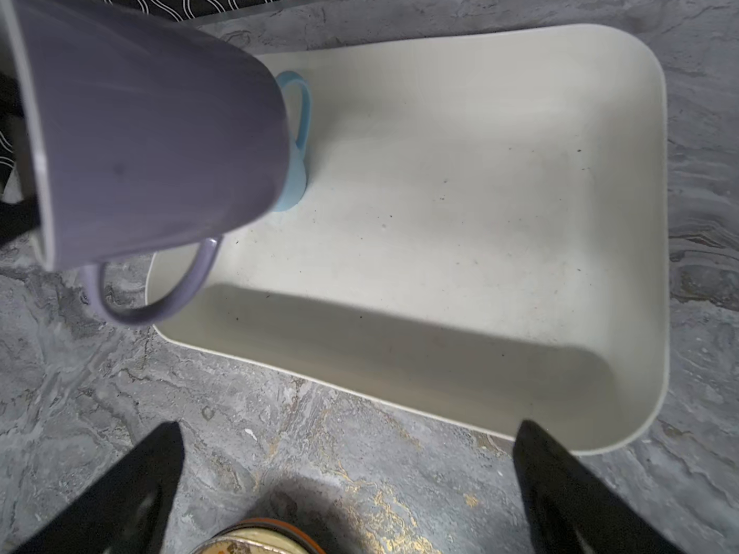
Q: How long is a straight line from the fingertips to the lilac mug, in cm? A rough figure will do.
A: Around 10 centimeters, I'd say.
